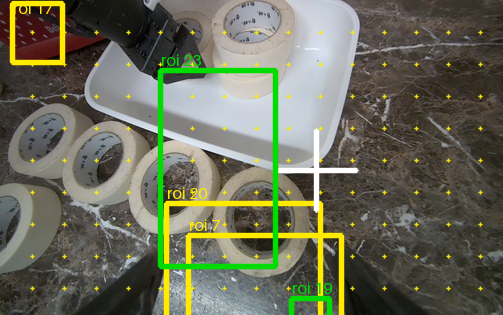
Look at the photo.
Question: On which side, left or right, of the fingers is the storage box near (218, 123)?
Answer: left

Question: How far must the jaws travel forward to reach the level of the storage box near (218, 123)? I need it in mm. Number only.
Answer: 219

